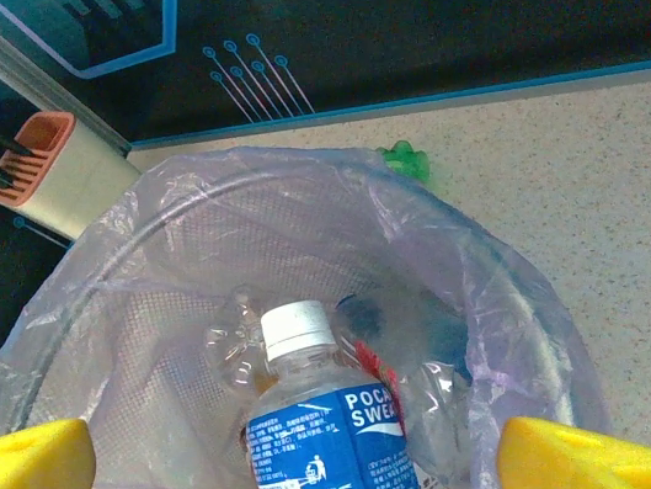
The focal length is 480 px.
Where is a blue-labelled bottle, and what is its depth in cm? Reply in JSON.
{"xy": [332, 468], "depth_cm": 16.9}
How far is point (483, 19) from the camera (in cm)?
47.8
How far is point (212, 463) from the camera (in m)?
0.33
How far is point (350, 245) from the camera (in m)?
0.27
